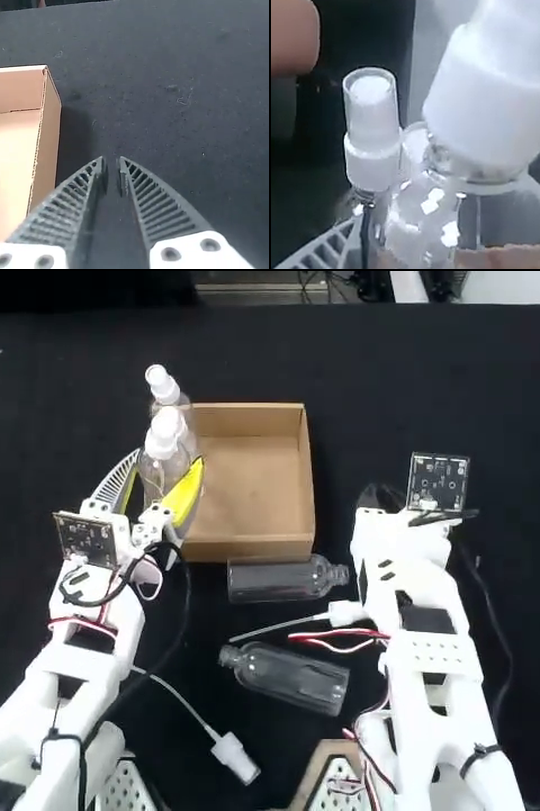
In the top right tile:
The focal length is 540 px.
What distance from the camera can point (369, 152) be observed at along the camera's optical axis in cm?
17.8

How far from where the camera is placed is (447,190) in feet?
0.331

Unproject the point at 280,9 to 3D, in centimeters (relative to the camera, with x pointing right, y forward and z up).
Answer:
(-8.9, 39.0, 8.9)

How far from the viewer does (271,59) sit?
0.395 metres

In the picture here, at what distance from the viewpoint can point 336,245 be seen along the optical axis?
4.62 inches

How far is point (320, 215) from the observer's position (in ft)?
1.292

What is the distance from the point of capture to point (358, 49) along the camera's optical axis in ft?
5.252

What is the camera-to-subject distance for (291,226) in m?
0.380

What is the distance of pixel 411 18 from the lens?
1603mm

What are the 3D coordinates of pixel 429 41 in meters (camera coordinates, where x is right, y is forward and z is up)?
(0.076, 1.718, 0.297)

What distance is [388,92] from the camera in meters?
0.174

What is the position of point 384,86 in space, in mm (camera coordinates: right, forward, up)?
(-7, 173, 15)
